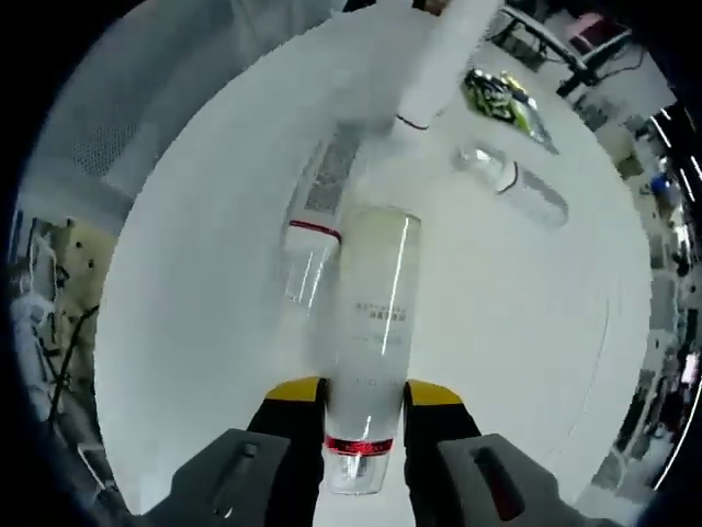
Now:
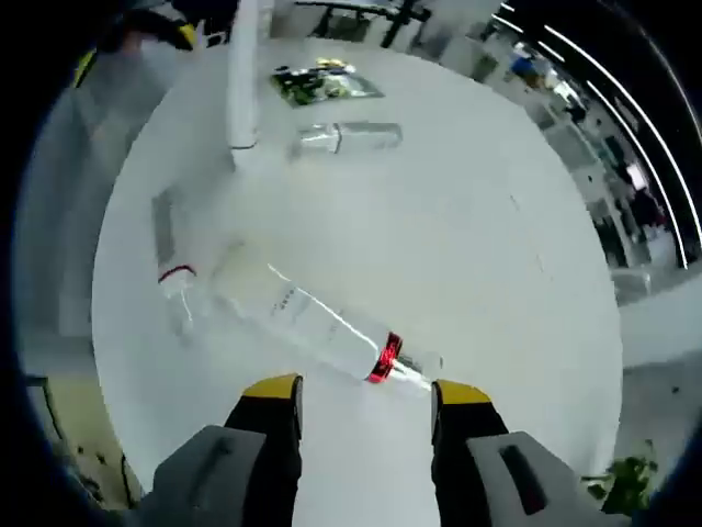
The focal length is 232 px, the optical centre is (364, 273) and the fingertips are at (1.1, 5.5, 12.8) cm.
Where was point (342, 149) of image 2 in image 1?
[508, 193]
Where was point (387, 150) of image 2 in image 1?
[547, 224]
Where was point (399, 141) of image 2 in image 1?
[563, 223]
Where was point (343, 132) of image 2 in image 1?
[519, 178]
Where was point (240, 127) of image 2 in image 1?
[420, 103]
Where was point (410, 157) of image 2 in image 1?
[559, 243]
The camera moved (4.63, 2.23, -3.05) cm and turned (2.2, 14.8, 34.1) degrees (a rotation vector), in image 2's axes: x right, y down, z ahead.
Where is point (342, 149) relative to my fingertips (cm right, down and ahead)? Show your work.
Same point in image 1: (508, 193)
Lens distortion: too large to triangulate
Depth ≈ 21.7 cm
Right of the camera ≈ -2.3 cm
Down from the camera ≈ -13.0 cm
Offset = (right, down, depth) − fingertips = (-2.3, -13.0, 21.7) − (1.1, 5.5, 12.8) = (-3.4, -18.5, 8.9) cm
Between the fingers? no
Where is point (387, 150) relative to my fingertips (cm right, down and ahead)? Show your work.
Same point in image 1: (547, 224)
Lens distortion: too large to triangulate
Depth ≈ 25.1 cm
Right of the camera ≈ 2.8 cm
Down from the camera ≈ -14.8 cm
Offset = (right, down, depth) − fingertips = (2.8, -14.8, 25.1) − (1.1, 5.5, 12.8) = (1.7, -20.3, 12.3) cm
Between the fingers? no
